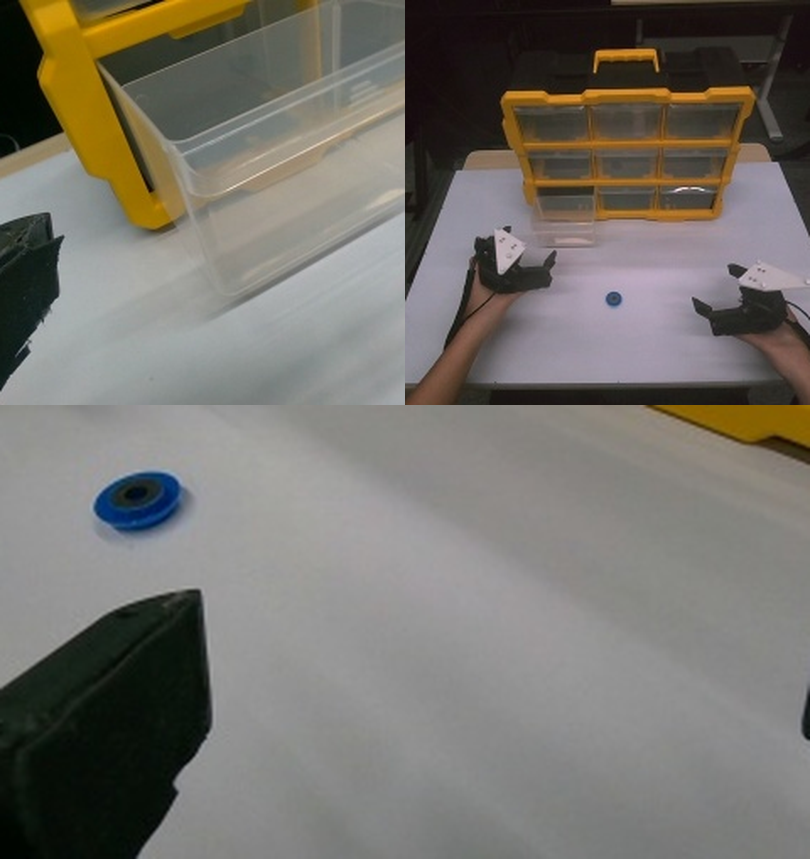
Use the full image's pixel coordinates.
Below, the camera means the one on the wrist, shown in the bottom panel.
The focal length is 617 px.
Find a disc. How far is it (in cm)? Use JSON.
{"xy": [140, 500], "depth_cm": 21.9}
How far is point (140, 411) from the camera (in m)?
0.27
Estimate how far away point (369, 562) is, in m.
0.20
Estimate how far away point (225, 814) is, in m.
0.14
